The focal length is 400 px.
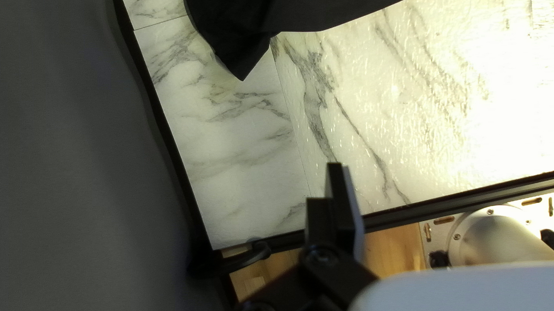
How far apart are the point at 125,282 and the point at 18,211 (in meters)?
0.140

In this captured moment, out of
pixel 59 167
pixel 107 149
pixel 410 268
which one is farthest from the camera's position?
pixel 410 268

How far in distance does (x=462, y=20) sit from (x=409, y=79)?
0.290 feet

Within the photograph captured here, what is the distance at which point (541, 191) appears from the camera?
0.525 metres

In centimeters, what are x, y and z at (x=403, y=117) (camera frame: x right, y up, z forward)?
(16.2, 4.8, 52.4)

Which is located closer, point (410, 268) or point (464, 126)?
point (464, 126)

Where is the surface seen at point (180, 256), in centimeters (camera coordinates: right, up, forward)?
(-12.7, -13.3, 54.0)

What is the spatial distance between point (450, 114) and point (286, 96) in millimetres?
209

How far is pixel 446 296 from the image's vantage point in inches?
2.91

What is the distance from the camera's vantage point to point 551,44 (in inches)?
19.28

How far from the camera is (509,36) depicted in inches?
19.32

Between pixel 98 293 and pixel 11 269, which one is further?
pixel 98 293

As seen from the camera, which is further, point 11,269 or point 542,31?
point 542,31

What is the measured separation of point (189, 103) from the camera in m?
0.535

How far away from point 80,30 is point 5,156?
0.180 metres

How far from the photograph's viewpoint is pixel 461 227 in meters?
0.543

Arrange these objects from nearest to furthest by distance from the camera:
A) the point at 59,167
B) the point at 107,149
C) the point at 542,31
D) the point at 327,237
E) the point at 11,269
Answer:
the point at 327,237 → the point at 11,269 → the point at 59,167 → the point at 107,149 → the point at 542,31

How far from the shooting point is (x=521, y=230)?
48.1 cm

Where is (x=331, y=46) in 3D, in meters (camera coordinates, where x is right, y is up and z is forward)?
(0.066, 0.131, 0.507)

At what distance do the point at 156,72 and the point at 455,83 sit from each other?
0.370 meters

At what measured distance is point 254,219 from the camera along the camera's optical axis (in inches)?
22.57

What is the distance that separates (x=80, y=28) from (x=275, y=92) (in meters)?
0.222

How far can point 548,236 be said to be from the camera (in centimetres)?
51.7
